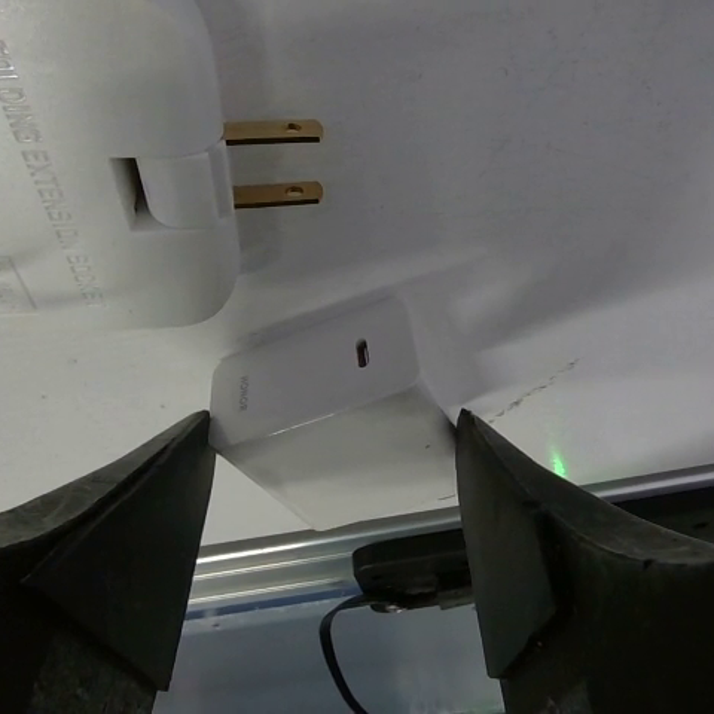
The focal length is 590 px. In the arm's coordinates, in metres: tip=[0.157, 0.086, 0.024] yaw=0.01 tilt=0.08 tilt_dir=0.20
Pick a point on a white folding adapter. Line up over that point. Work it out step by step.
White folding adapter: pixel (327, 415)
Where the gripper would land: (333, 426)
Gap right in the image ≈ -0.001 m
Gap up in the image ≈ 0.018 m
Image right, in the arm's axes = (cos(yaw), sin(yaw)) = (cos(0.01), sin(0.01)) = (1.000, 0.010)
Image up, in the arm's axes = (-sin(yaw), cos(yaw)) = (-0.010, 1.000)
Move = gap right · image right + gap up · image up = -0.001 · (1.000, 0.010) + 0.018 · (-0.010, 1.000) = (-0.001, 0.018) m
Target = tip + move = (0.157, 0.086) + (-0.001, 0.018) = (0.156, 0.104) m
Distance to move = √((-0.001)² + 0.018²) = 0.018 m
Lined up before the move (within 0.02 m)? 0.018 < 0.02, so yes
